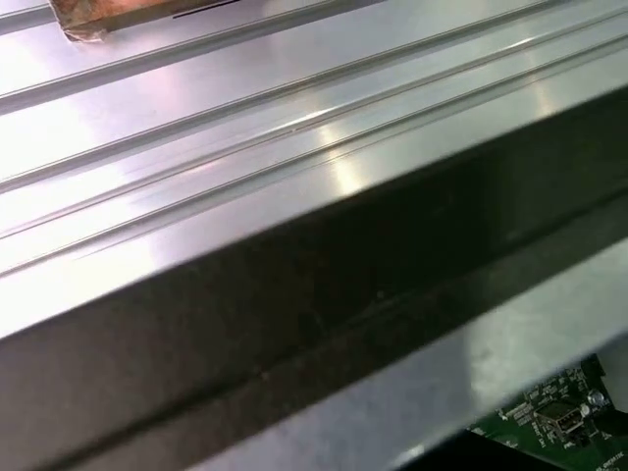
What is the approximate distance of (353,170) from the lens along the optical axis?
198 millimetres

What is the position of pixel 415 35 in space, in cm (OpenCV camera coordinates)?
(5.8, -11.7, 21.9)

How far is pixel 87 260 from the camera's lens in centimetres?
17.4

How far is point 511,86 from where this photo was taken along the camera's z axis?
21.8 centimetres

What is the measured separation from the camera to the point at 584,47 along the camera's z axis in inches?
9.03

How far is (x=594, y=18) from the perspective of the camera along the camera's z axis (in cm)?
23.5

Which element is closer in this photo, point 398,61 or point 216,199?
point 216,199

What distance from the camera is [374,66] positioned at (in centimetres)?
21.3

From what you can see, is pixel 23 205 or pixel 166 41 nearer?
pixel 23 205

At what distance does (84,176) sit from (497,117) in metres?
0.21

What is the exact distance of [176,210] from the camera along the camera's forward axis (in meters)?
0.18

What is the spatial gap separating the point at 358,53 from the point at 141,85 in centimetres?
11.5

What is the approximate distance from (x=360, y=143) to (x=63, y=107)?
0.14 m

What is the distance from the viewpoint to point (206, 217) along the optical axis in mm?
184

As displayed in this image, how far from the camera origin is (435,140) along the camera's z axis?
206 millimetres

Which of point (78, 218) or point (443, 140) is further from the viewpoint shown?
point (443, 140)

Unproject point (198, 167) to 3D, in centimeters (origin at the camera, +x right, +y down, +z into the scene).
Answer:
(-5.6, -3.6, 18.9)

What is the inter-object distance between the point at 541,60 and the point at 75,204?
0.862 feet

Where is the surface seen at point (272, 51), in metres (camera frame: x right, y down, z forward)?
(-0.021, -0.100, 0.205)

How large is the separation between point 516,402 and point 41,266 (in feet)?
0.76

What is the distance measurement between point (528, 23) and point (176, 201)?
0.23 m
